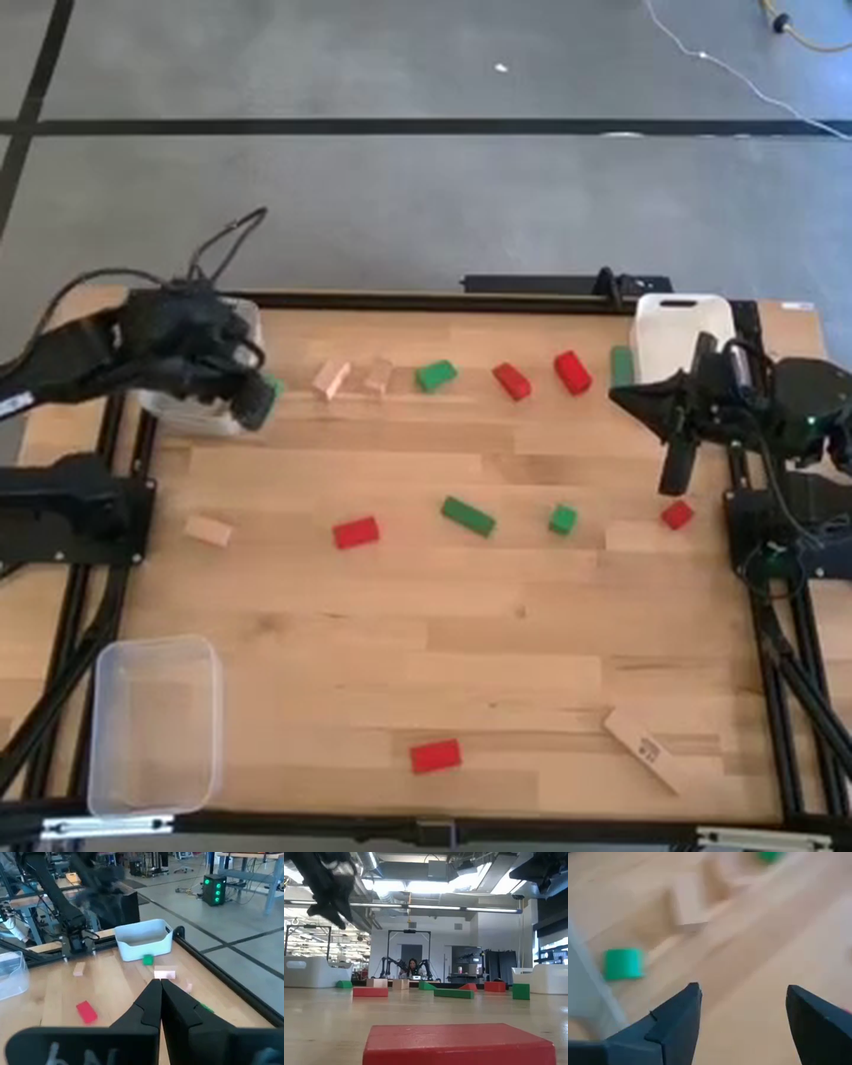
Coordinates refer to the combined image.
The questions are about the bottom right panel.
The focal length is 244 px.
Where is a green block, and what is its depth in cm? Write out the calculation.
Location: (623, 964)
Endpoints: (622, 949), (623, 980)
Size in pixels = √((623 − 622)² + (980 − 949)²) = 31 px
Real size ≈ 3.1 cm
Depth = focal length × real size / size in pixels = 244 × 3.1 / 31 = 24.4 cm
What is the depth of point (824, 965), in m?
0.32
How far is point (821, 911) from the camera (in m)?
0.34
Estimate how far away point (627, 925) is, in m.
0.27
